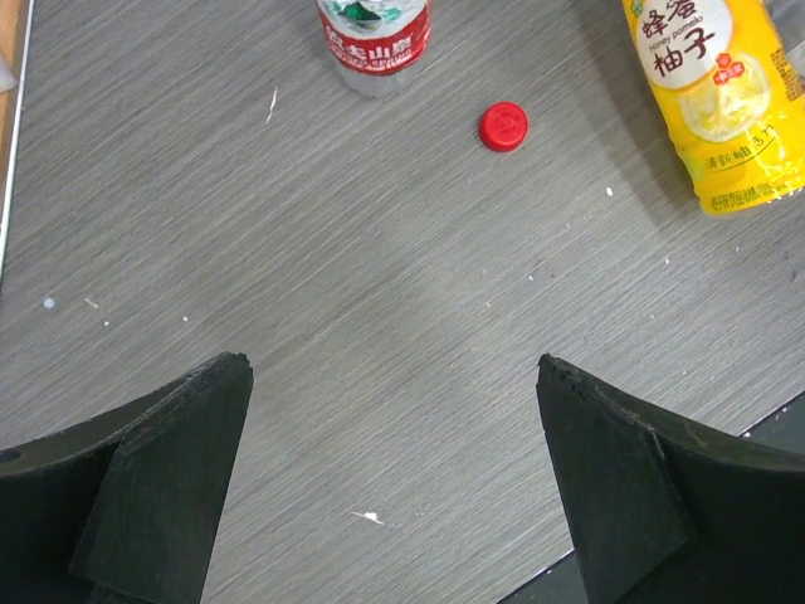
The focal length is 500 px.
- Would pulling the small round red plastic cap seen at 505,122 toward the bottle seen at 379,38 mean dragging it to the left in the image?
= yes
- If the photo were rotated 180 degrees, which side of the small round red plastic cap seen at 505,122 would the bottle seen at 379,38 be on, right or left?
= right
